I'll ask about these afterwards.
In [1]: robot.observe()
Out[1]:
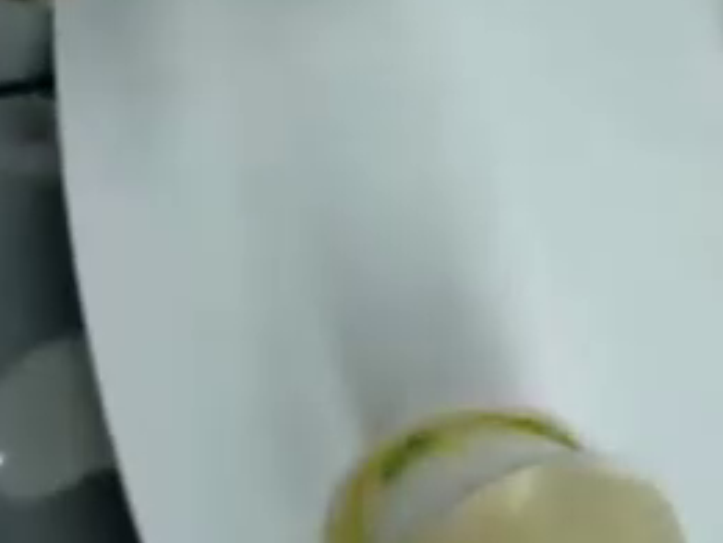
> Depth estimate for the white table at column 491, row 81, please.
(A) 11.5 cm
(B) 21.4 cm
B
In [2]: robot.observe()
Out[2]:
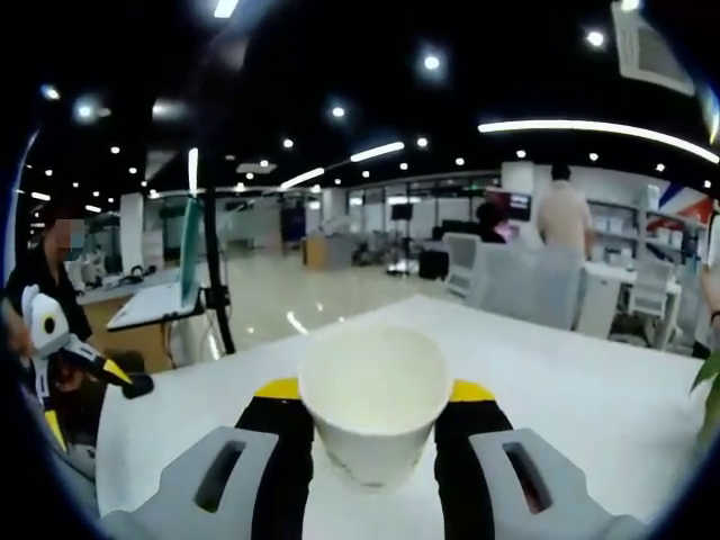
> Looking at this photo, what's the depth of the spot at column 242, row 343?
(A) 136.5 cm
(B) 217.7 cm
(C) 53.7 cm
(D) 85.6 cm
B
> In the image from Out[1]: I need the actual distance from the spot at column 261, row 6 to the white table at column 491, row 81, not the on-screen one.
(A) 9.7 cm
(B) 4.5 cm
A
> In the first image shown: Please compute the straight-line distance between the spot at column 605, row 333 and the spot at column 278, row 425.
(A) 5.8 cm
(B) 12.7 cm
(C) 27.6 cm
B
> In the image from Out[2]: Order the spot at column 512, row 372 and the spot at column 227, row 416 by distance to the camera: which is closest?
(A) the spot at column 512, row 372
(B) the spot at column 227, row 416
B
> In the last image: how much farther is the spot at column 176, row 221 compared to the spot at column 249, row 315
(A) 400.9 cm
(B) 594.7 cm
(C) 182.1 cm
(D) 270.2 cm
C
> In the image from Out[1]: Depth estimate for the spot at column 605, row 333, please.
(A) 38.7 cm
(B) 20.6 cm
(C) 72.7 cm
B
